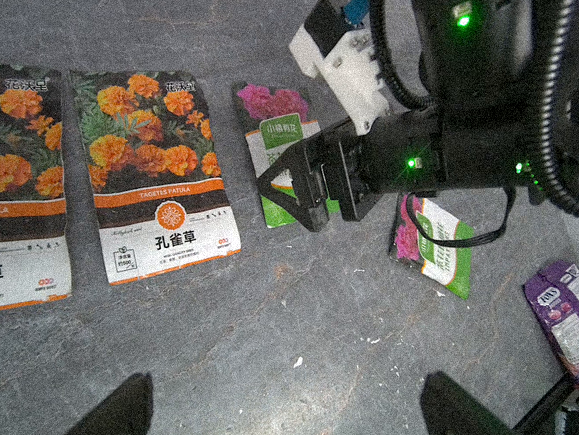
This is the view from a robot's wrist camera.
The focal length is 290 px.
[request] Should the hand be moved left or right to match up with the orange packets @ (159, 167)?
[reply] My answer: left.
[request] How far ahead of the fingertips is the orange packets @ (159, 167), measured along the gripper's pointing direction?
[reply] 19.0cm ahead.
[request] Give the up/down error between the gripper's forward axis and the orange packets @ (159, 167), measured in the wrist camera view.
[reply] That's 0.5cm up, gripper frame.
